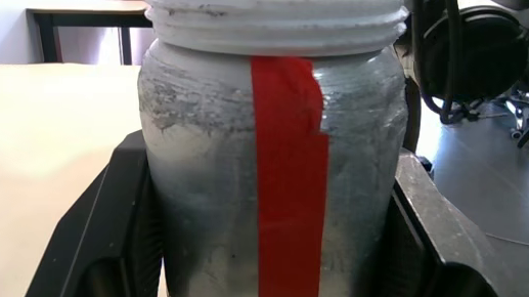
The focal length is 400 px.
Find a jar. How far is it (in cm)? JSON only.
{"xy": [218, 23], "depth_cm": 5.7}
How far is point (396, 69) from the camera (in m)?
0.066
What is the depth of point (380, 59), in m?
0.064
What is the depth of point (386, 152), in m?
0.063
